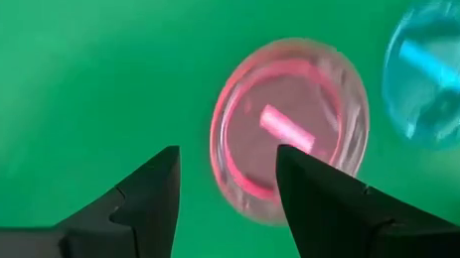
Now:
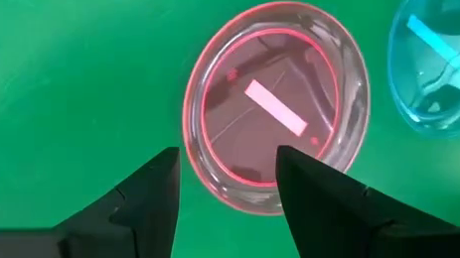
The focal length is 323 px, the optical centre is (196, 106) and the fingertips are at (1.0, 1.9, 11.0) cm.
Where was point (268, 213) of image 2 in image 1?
[282, 217]
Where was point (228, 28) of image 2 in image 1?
[247, 67]
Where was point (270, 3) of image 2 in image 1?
[281, 46]
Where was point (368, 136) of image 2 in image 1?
[369, 148]
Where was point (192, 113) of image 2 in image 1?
[218, 133]
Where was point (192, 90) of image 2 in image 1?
[218, 114]
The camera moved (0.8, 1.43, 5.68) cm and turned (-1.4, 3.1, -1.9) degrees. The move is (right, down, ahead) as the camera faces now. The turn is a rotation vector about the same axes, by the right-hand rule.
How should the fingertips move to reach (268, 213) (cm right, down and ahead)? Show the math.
Same point in image 1: (282, 217)
Lens distortion: small
Corrected for the turn = (282, 217) rotated by (1.4, -3.1, 1.9) degrees = (259, 209)
Disparity in x = 259 − 268 = -9 px, too small to triangulate
Depth by eye ≈ 25.8 cm
Right of the camera = (x − centre x) × depth / focal length = (268 − 196) × 25.8 / 323 = 5.8 cm
Down from the camera = (y − centre y) × depth / focal length = (213 − 106) × 25.8 / 323 = 8.5 cm
Offset = (right, down, depth) − fingertips = (5.8, 8.5, 25.8) − (1.0, 1.9, 11.0) = (4.8, 6.6, 14.8) cm
Would closing now pinch that exact spot? no
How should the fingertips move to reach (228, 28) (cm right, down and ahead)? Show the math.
Same point in image 1: (247, 67)
Lens distortion: small
Corrected for the turn = (247, 67) rotated by (1.4, -3.1, 1.9) degrees = (231, 61)
Disparity in y = 61 − 28 = 33 px
Pixels from centre = 61 − 106 = -45 px
Depth = (focal length × move down − pixels from centre × move ahead) / disparity = (323 × 1.43 − (-45) × 5.68) / 33 = (461.89 − (-255.6)) / 33 = 717.49 / 33 = 21.7 cm
Right of the camera = (x − centre x) × depth / focal length = (228 − 196) × 21.7 / 323 = 2.1 cm
Down from the camera = (y − centre y) × depth / focal length = (28 − 106) × 21.7 / 323 = -5.2 cm
Offset = (right, down, depth) − fingertips = (2.1, -5.2, 21.7) − (1.0, 1.9, 11.0) = (1.1, -7.1, 10.7) cm
Would closing now pinch that exact spot? no
